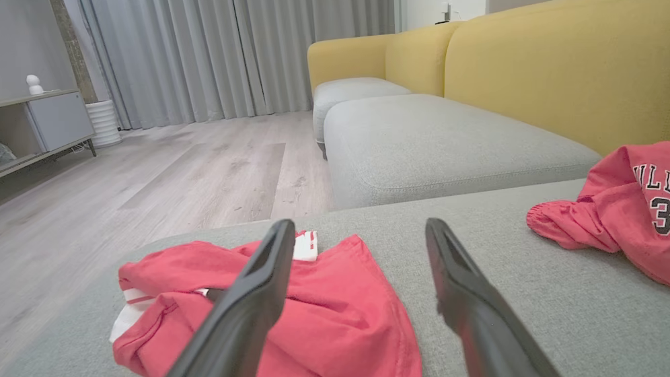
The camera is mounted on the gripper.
Prompt: Distance of the surface at 128,136 from the lens? In metres, please. Round it. Digits only.
Response: 3.2

Prompt: Does the surface at 231,39 appear closer to the camera than the surface at 420,167 in this picture?
Response: nope

Prompt: Give me the range from the camera to the surface at 420,137. In metres, please. Round it. Digits only.
Response: 0.8

Prompt: Quick check: how far is the surface at 77,120 from the surface at 128,136? In metres, please. Round it. Digits only.
Response: 0.9

Prompt: What's the distance to the surface at 631,375 from the camera position? In metres, please. Round it. Digits only.
Response: 0.2

Prompt: Distance of the surface at 77,120 from the lens? In metres, please. Round it. Digits only.
Response: 2.4

Prompt: I'd like the distance from the camera to the surface at 185,54. In metres, please. Round it. Digits only.
Response: 3.4

Prompt: The surface at 631,375 to the surface at 420,137, how far? In metres, please. Round it. Digits only.
Response: 0.7

